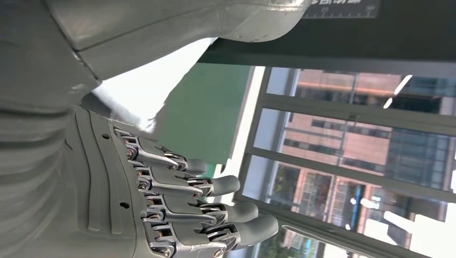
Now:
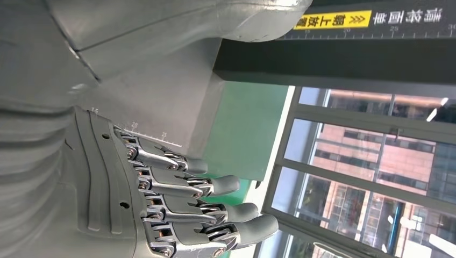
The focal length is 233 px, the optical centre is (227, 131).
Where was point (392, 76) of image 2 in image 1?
[328, 49]
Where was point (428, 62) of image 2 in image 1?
[357, 35]
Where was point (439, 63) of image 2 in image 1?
[366, 35]
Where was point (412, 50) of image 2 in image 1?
[344, 24]
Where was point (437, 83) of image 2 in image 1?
[364, 54]
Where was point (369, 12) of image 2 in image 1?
out of view
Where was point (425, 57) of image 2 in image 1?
[355, 31]
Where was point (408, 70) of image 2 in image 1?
[341, 42]
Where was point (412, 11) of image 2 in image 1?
out of view
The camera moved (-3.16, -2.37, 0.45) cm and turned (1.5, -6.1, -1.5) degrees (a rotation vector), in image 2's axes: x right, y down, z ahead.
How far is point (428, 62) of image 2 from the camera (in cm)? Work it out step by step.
Match in image 1: (357, 35)
Lens distortion: small
With the camera's turn undone = (357, 35) rotated by (-1.5, 6.1, 1.5) degrees = (393, 40)
Parallax in x = 393 - 428 = -35 px
Pixels from centre = 393 - 227 = 166 px
Depth = (focal length * move right - pixels from centre * move ahead) / parallax = (233 * (-3.16) - 166 * 0.45) / (-35) = (-736.28 - 74.7) / (-35) = -810.98 / (-35) = 23.2 cm
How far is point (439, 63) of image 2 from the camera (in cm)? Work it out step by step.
Match in image 1: (366, 35)
Lens distortion: small
With the camera's turn undone = (366, 35) rotated by (-1.5, 6.1, 1.5) degrees = (403, 39)
Parallax in x = 403 - 439 = -36 px
Pixels from centre = 403 - 227 = 176 px
Depth = (focal length * move right - pixels from centre * move ahead) / parallax = (233 * (-3.16) - 176 * 0.45) / (-36) = (-736.28 - 79.2) / (-36) = -815.48 / (-36) = 22.7 cm
